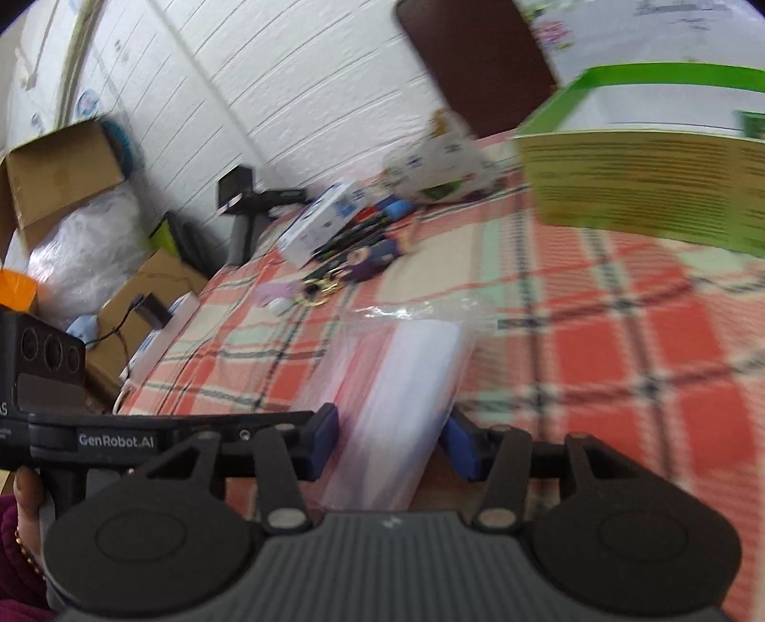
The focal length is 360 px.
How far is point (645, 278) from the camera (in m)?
0.15
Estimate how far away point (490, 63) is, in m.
0.37
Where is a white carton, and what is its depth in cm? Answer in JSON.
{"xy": [344, 199], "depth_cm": 37.1}
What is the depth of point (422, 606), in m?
0.04
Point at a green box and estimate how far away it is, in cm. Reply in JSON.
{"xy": [641, 148], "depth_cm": 13.1}
